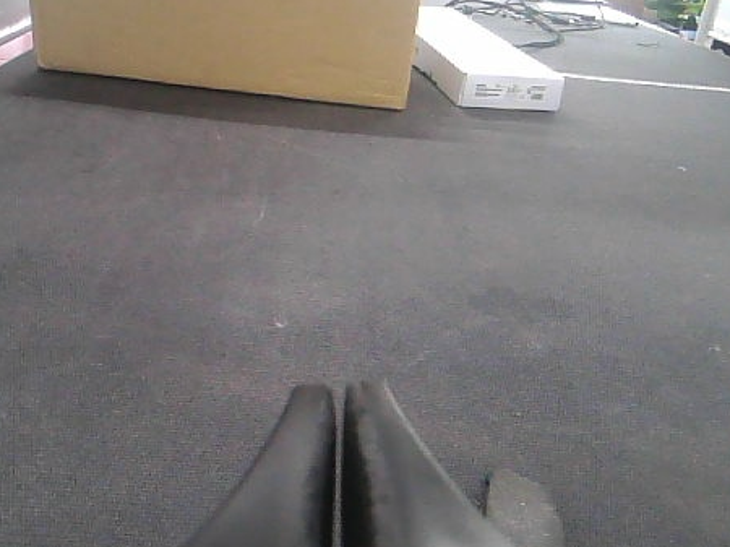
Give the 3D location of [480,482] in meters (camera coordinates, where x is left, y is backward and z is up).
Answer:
(-0.053, -0.378, -0.096)

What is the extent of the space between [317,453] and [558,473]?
0.319 metres

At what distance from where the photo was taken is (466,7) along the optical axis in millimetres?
1922

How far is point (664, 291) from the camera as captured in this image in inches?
23.45

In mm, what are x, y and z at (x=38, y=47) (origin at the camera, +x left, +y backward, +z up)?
(391, -939, 270)

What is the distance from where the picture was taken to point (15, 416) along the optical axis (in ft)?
1.251

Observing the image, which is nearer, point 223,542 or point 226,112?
point 223,542

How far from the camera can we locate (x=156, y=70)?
0.955 meters

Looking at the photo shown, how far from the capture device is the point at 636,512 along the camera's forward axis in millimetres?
376

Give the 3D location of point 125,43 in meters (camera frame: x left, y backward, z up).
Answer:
(0.286, -0.939, 0.275)

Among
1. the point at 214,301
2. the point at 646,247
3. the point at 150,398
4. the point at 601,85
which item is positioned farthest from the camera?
the point at 601,85

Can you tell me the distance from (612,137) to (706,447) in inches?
24.76

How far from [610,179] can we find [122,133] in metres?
0.498

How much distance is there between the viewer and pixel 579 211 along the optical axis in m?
0.732

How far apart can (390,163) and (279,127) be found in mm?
146

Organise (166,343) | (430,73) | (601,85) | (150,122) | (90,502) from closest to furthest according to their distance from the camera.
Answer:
(90,502)
(166,343)
(150,122)
(430,73)
(601,85)

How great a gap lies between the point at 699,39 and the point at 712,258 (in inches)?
55.57

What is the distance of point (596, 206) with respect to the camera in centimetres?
74.7

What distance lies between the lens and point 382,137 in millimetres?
878

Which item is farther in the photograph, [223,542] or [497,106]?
[497,106]

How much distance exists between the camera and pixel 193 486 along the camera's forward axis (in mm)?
354

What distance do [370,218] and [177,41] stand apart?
0.430 metres

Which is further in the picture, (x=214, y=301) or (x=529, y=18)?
(x=529, y=18)
